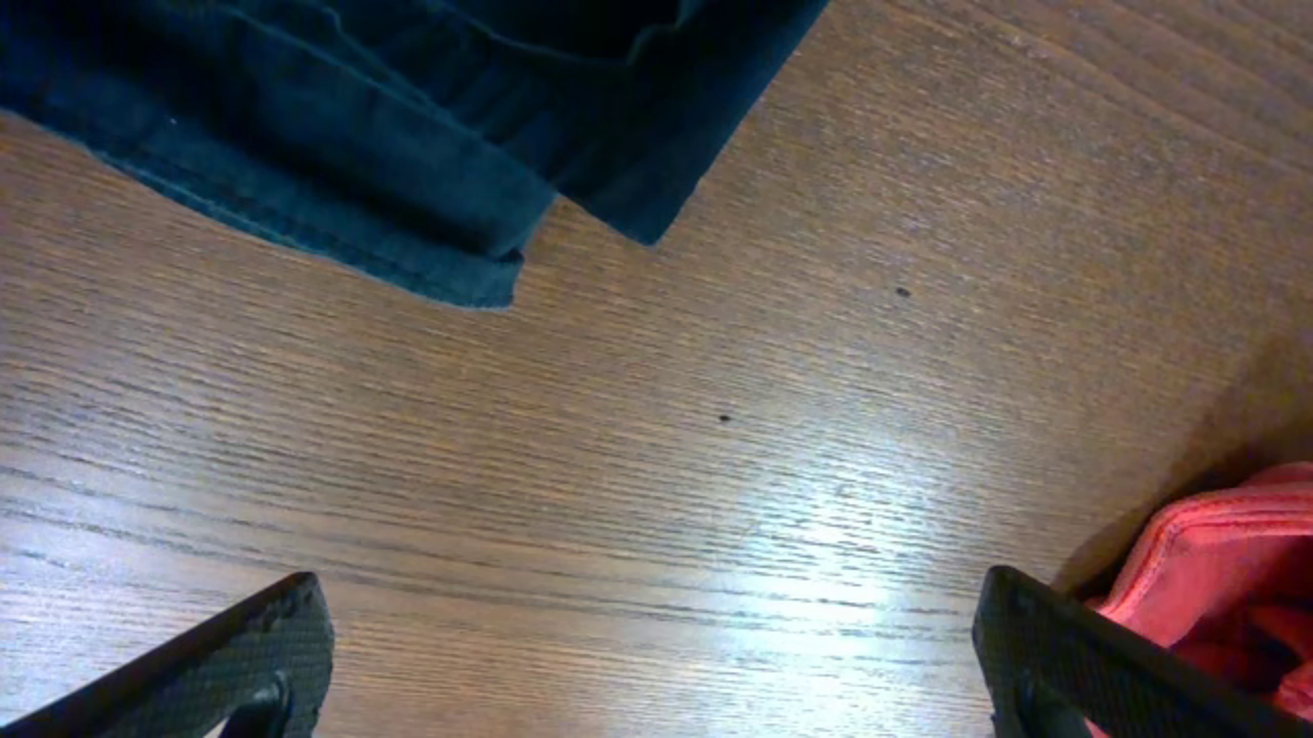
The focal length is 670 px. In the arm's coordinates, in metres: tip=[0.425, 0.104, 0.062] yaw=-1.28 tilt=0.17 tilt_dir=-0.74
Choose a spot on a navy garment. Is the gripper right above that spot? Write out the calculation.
Navy garment: at (376, 130)
Spot straight below the gripper: (613, 404)
Error right in the picture ≈ -0.037 m
Error up in the picture ≈ 0.063 m
Picture right, in the arm's axes = (cos(yaw), sin(yaw)) = (cos(-1.28), sin(-1.28)) = (0.287, -0.958)
Picture up, in the arm's axes = (-sin(yaw), cos(yaw)) = (0.958, 0.287)
Move = error right * picture right + error up * picture up = -0.037 * (0.287, -0.958) + 0.063 * (0.958, 0.287) = (0.050, 0.054) m
New position = tip + move = (0.425, 0.104) + (0.050, 0.054) = (0.475, 0.158) m
Distance to move = sqrt(0.050^2 + 0.054^2) = 0.074 m
Lined up (within 0.02 m)? 0.074 >= 0.02, so no
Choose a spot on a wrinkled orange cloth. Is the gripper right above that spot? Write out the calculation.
Wrinkled orange cloth: at (1211, 595)
Spot straight below the gripper: (613, 404)
Error right in the picture ≈ 0.196 m
Error up in the picture ≈ -0.080 m
Picture right, in the arm's axes = (cos(yaw), sin(yaw)) = (cos(-1.28), sin(-1.28)) = (0.287, -0.958)
Picture up, in the arm's axes = (-sin(yaw), cos(yaw)) = (0.958, 0.287)
Move = error right * picture right + error up * picture up = 0.196 * (0.287, -0.958) + (-0.080) * (0.958, 0.287) = (-0.020, -0.211) m
New position = tip + move = (0.425, 0.104) + (-0.020, -0.211) = (0.405, -0.107) m
Distance to move = sqrt((-0.020)^2 + (-0.211)^2) = 0.212 m
Lined up (within 0.02 m)? 0.212 >= 0.02, so no
